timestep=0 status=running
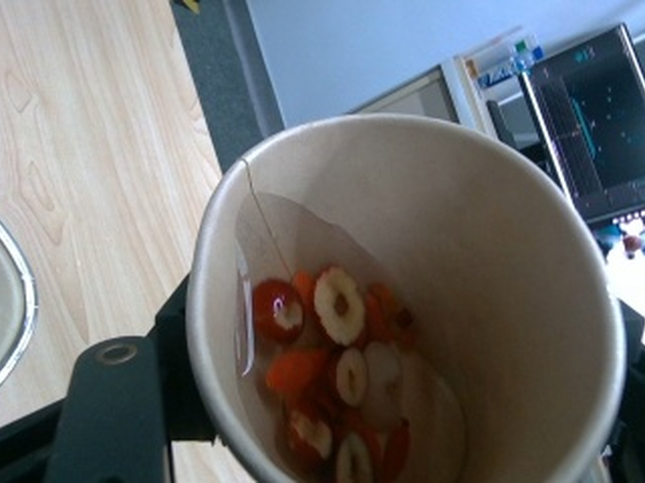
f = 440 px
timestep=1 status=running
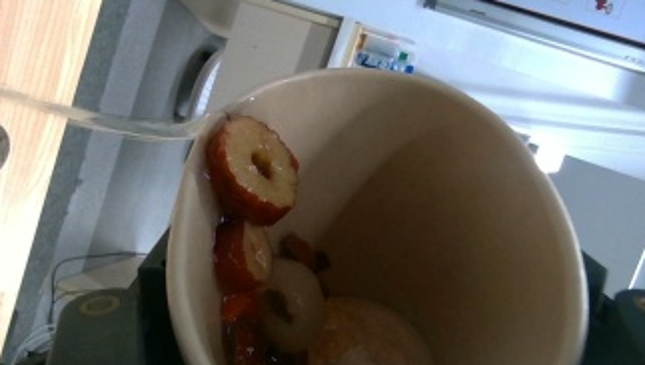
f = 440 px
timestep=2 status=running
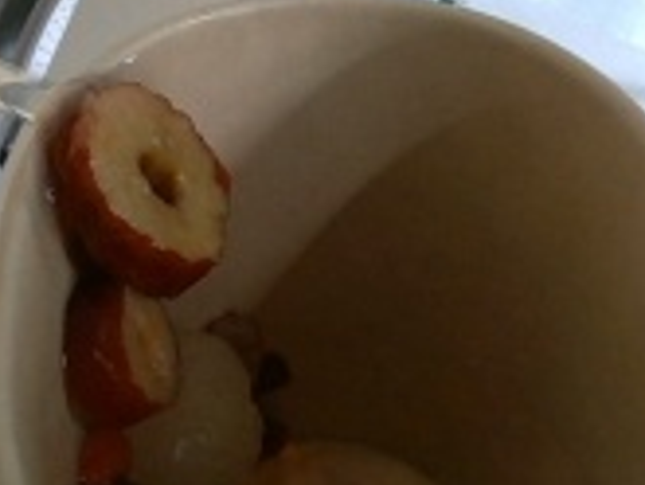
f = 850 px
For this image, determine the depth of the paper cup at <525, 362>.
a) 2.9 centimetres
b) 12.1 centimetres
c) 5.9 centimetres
b) 12.1 centimetres
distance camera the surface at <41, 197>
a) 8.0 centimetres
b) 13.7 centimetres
a) 8.0 centimetres
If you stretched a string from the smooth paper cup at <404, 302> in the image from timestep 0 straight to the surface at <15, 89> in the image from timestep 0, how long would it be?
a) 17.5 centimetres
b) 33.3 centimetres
b) 33.3 centimetres
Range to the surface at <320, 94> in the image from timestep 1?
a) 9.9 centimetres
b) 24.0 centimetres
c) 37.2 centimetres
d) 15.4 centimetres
a) 9.9 centimetres
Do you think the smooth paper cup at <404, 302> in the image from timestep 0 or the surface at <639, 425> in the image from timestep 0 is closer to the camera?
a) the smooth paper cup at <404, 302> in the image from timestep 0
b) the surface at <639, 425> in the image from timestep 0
b) the surface at <639, 425> in the image from timestep 0
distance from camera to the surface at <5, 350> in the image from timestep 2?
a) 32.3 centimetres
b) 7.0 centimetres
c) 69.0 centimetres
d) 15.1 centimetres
b) 7.0 centimetres
